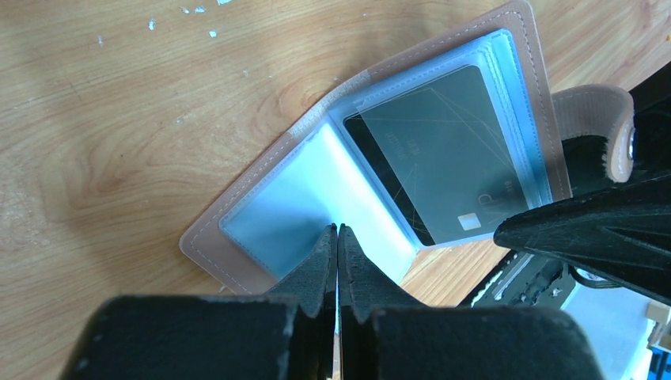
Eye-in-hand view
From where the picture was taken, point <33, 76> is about eighty-nine millimetres away.
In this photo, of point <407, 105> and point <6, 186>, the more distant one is point <407, 105>.
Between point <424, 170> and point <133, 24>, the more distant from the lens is point <424, 170>.
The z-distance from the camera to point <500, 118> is one hundred twenty-five millimetres.
